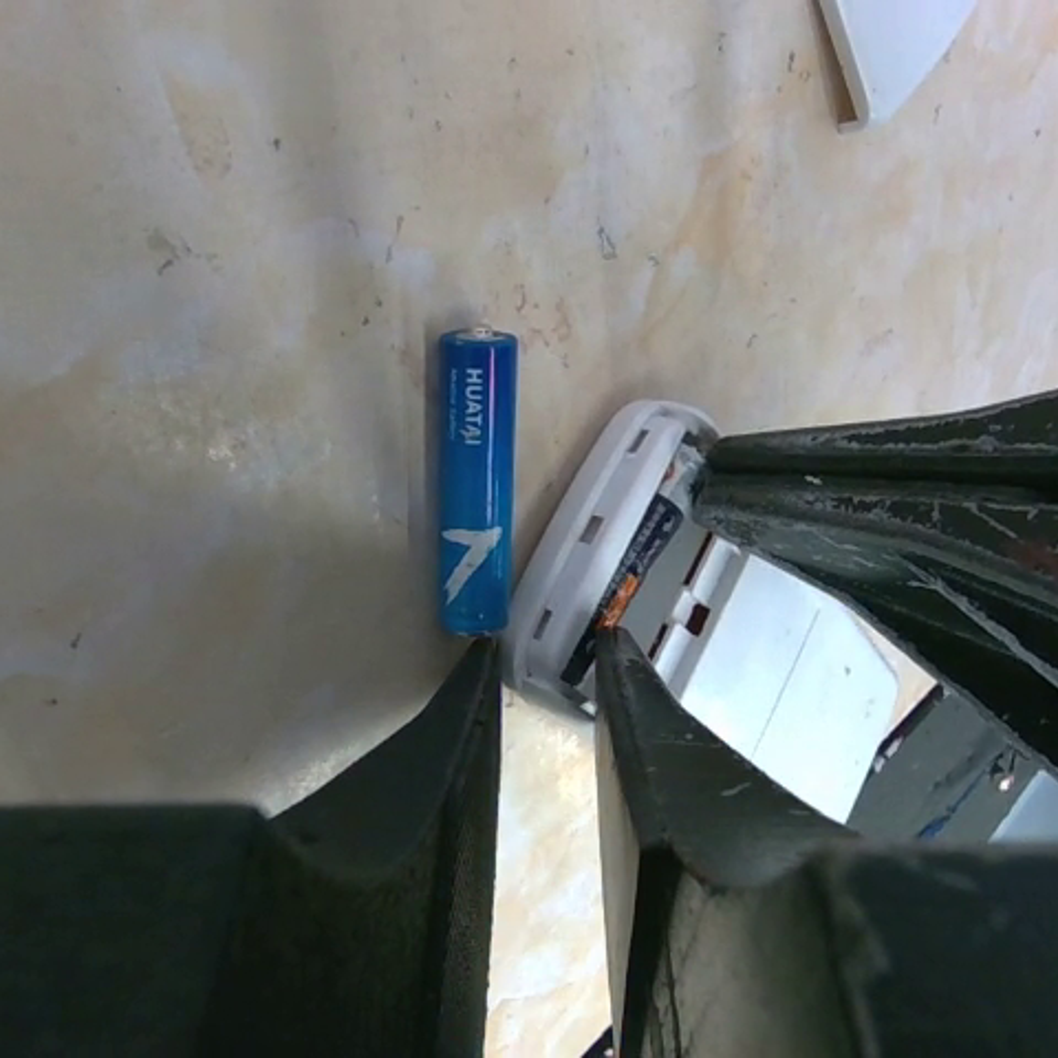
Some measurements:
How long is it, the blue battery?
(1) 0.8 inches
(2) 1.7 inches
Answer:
2
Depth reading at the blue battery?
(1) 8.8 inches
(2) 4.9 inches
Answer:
2
